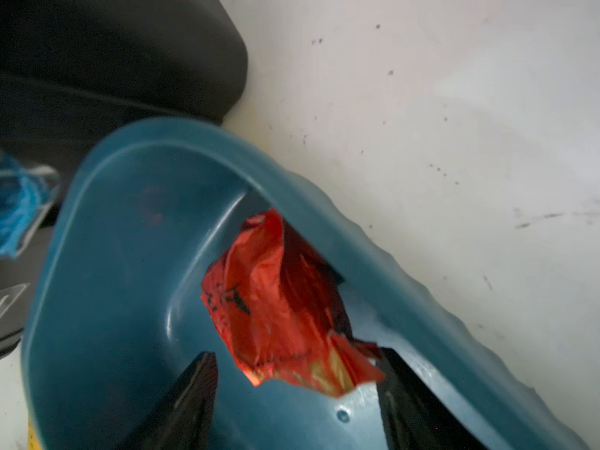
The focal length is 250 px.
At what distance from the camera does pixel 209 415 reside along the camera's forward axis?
0.085 m

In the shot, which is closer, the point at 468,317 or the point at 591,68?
the point at 591,68

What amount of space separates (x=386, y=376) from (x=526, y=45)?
109 millimetres

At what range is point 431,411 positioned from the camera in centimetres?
6.3

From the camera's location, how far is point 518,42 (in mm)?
82

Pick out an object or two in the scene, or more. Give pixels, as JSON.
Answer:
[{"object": "teal storage box", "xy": [112, 311]}]

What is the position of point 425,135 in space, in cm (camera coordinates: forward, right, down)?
(9.5, 4.7, -3.2)

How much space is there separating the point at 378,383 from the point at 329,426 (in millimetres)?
62

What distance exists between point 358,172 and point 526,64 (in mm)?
61

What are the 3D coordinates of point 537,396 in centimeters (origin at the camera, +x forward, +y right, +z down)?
(9.7, 8.8, 6.0)

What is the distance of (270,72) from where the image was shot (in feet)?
0.367

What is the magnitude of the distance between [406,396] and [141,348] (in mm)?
142

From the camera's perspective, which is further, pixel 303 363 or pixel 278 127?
pixel 278 127

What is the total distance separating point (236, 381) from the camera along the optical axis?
0.148 meters

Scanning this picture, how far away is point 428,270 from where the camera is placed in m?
0.104

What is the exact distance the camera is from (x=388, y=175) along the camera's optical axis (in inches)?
4.03

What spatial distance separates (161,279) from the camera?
0.453 ft

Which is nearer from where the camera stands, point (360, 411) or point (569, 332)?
point (569, 332)
